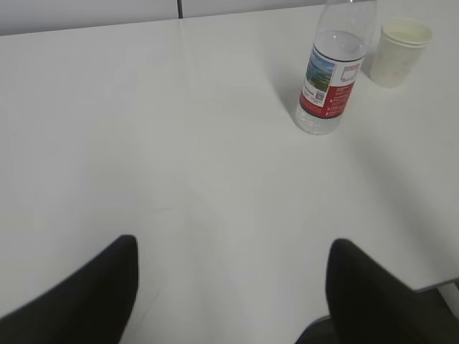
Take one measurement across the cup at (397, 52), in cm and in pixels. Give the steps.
Physical size ≈ 6.0 cm
Endpoints: (379, 40), (414, 63)
Size in pixels = √((414 − 379)² + (63 − 40)²) = 42 px
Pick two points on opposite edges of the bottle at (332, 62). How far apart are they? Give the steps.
Physical size ≈ 5.6 cm
Endpoints: (311, 56), (358, 71)
Size in pixels = √((358 − 311)² + (71 − 56)²) = 49 px
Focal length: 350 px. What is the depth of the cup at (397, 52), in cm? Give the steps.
Depth = focal length × physical size ÷ size in pixels = 350 × 6.0 ÷ 42 = 50.0 cm
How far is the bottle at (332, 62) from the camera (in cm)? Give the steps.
Depth = focal length × physical size ÷ size in pixels = 350 × 5.6 ÷ 49 = 40.0 cm
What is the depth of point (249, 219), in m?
0.389
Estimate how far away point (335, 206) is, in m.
0.404
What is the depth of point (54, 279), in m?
0.339
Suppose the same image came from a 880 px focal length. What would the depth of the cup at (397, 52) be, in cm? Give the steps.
Depth = focal length × physical size ÷ size in pixels = 880 × 6.0 ÷ 42 = 125.7 cm
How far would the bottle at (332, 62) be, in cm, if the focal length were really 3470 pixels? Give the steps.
Depth = focal length × physical size ÷ size in pixels = 3470 × 5.6 ÷ 49 = 396.6 cm
